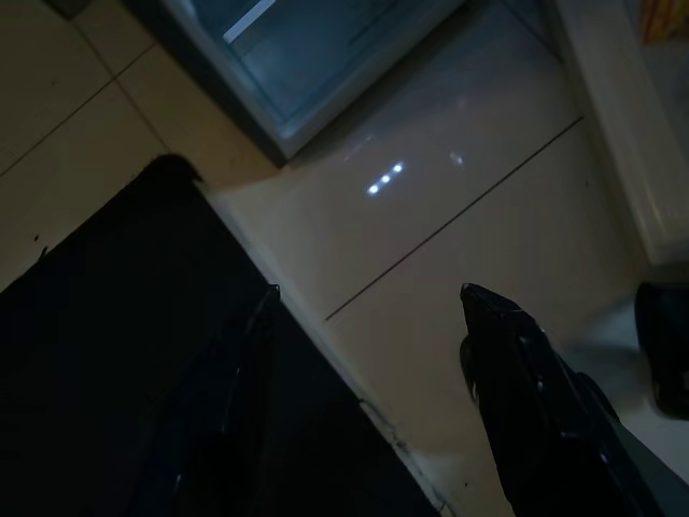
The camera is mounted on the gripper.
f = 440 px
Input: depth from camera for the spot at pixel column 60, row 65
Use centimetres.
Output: 84.8 centimetres.
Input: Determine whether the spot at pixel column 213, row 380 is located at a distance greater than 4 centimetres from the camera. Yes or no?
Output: Yes.
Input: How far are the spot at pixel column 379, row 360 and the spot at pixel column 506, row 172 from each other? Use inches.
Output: 14.1 inches.
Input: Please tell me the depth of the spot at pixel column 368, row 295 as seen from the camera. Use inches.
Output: 27.6 inches.
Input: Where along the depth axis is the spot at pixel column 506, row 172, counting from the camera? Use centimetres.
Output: 69.4 centimetres.
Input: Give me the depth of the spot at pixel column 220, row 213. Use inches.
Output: 29.4 inches.
